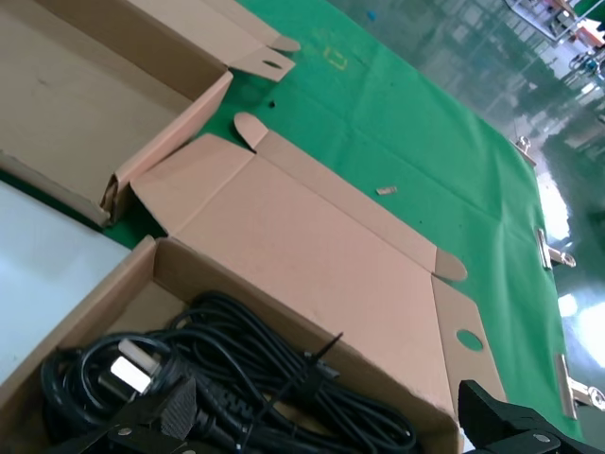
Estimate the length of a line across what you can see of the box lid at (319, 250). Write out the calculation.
Real size ~ 32.6 cm
Edges: (178, 152), (498, 375)
Apparent size = sqrt((498 - 178)**2 + (375 - 152)**2) = 390 px
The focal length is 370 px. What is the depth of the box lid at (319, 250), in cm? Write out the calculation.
Depth = focal length * real size / apparent size = 370 * 32.6 / 390 = 30.9 cm
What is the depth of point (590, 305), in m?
2.33
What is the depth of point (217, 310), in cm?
24.5
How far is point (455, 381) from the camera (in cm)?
28.6
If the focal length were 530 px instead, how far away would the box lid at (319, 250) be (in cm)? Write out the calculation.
Depth = focal length * real size / apparent size = 530 * 32.6 / 390 = 44.3 cm
